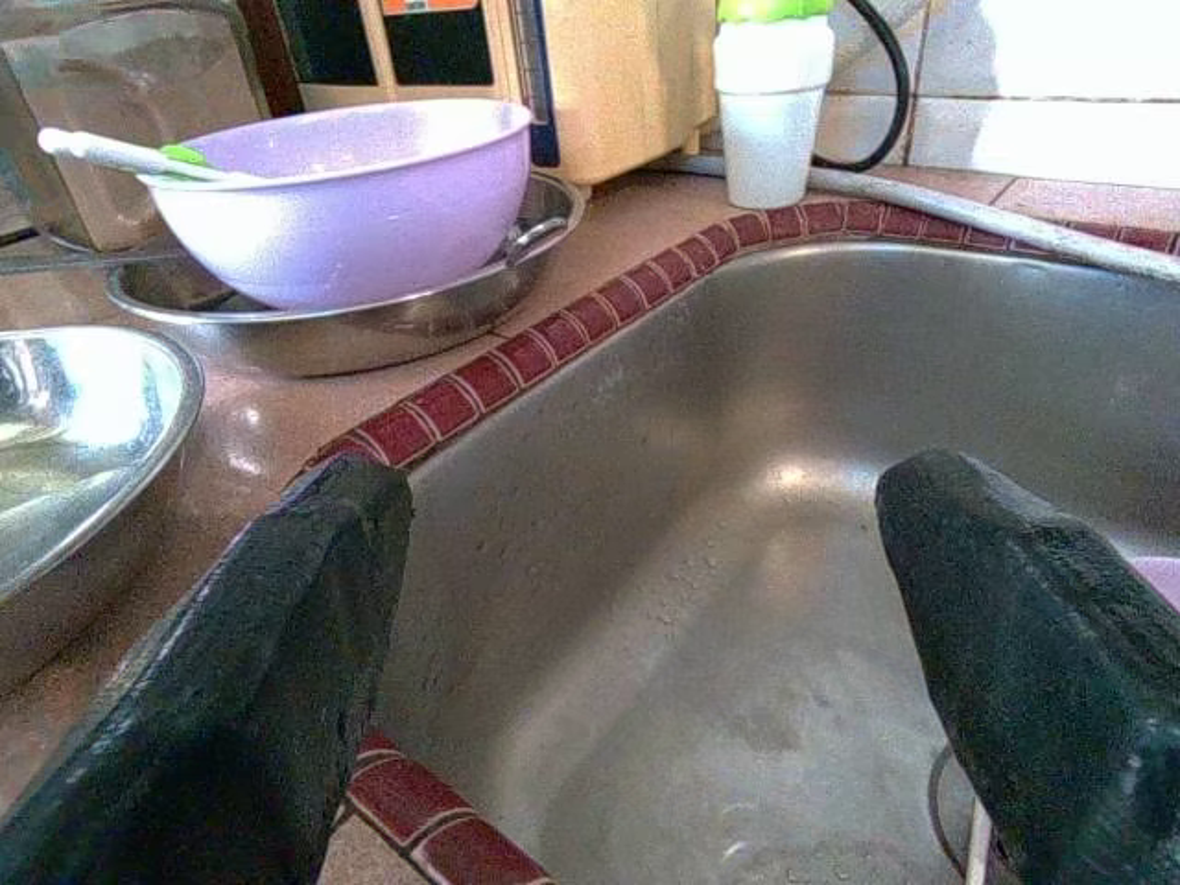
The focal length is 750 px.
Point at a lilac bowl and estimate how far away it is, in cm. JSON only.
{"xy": [382, 201], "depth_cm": 22.4}
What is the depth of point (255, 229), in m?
0.227
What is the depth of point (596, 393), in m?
0.272
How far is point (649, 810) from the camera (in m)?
0.264
